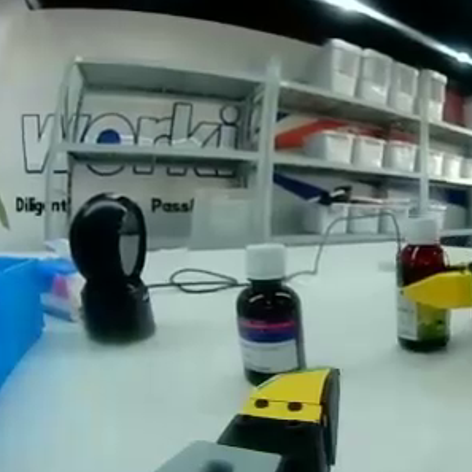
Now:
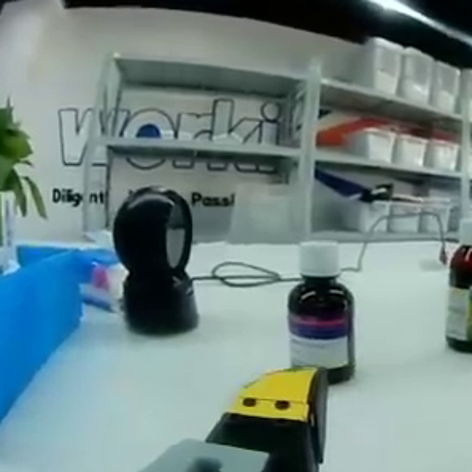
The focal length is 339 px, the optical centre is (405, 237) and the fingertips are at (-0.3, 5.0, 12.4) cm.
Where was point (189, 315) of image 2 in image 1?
[146, 322]
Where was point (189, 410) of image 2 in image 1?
[152, 420]
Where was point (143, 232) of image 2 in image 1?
[99, 240]
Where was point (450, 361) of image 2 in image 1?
[403, 361]
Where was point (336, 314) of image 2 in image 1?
[284, 317]
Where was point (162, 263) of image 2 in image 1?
[118, 270]
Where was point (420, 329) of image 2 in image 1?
[374, 330]
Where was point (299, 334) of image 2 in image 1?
[248, 338]
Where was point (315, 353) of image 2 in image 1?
[266, 356]
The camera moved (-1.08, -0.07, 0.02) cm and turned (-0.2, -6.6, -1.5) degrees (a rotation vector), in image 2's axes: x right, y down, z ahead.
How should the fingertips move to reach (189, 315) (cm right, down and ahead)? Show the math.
In image 1: (146, 322)
Lens distortion: too large to triangulate
Depth by eye ≈ 27.7 cm
Right of the camera ≈ -21.1 cm
Down from the camera ≈ 7.6 cm
From the fingertips = (right, down, depth) - fingertips = (-21.1, 7.6, 27.7) - (-0.3, 5.0, 12.4) = (-20.8, 2.6, 15.3) cm
Between the fingers? no
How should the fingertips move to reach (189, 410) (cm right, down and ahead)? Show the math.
In image 1: (152, 420)
Lens distortion: too large to triangulate
Depth by eye ≈ 15.7 cm
Right of the camera ≈ -13.3 cm
Down from the camera ≈ 10.7 cm
From the fingertips = (right, down, depth) - fingertips = (-13.3, 10.7, 15.7) - (-0.3, 5.0, 12.4) = (-13.0, 5.7, 3.3) cm
Between the fingers? no
